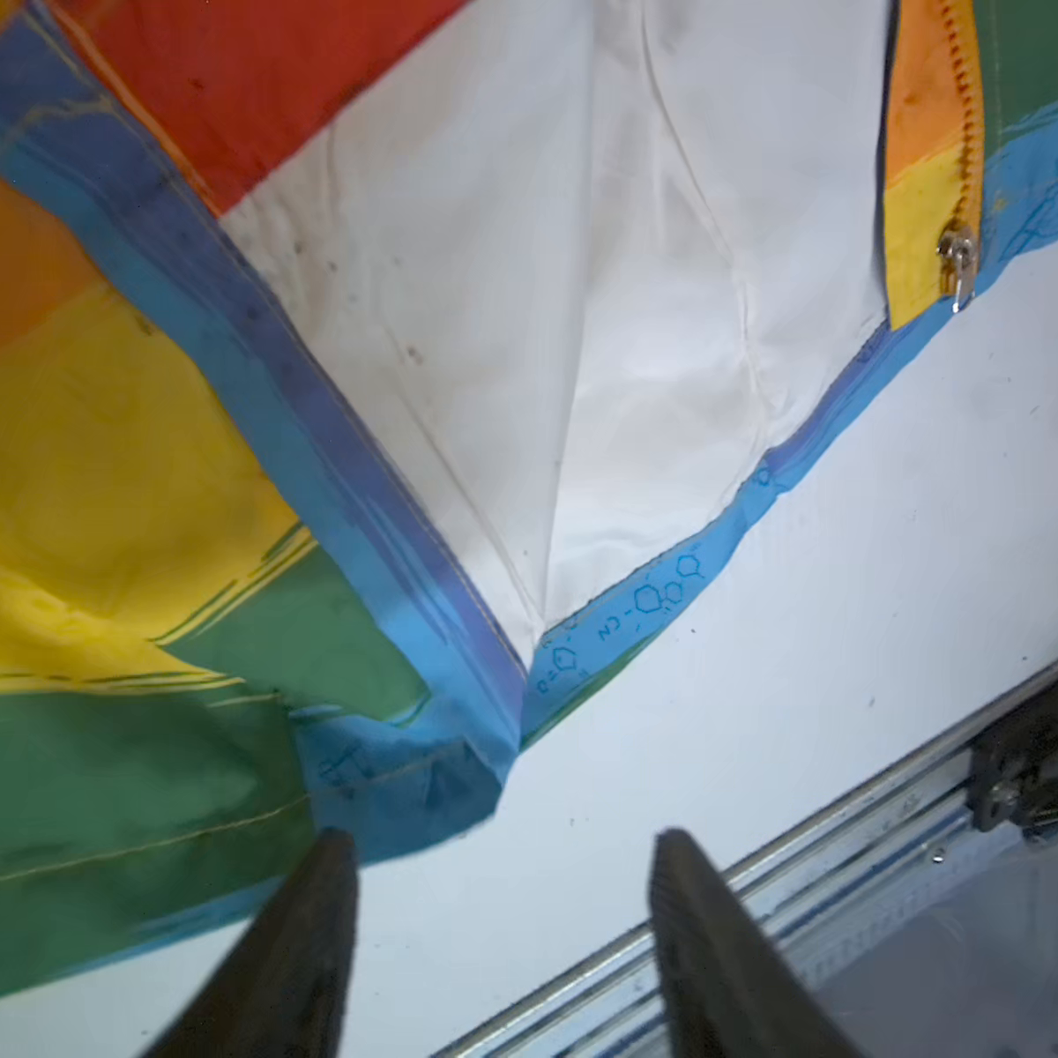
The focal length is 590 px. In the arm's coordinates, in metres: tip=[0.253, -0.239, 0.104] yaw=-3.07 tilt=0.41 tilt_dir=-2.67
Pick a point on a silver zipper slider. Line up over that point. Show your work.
Silver zipper slider: at (957, 248)
Where the gripper would land: (405, 662)
Error right in the image ≈ 0.196 m
Error up in the image ≈ 0.101 m
Image right, in the arm's axes = (cos(yaw), sin(yaw)) = (cos(-3.07), sin(-3.07)) = (-0.997, -0.072)
Image up, in the arm's axes = (-sin(yaw), cos(yaw)) = (0.072, -0.997)
Move = error right × image right + error up × image up = 0.196 × (-0.997, -0.072) + 0.101 × (0.072, -0.997) = (-0.188, -0.115) m
New position = tip + move = (0.253, -0.239) + (-0.188, -0.115) = (0.065, -0.354) m
Distance to move = √((-0.188)² + (-0.115)²) = 0.220 m
Lined up before moving (within 0.02 m)? 0.220 ≥ 0.02, so no
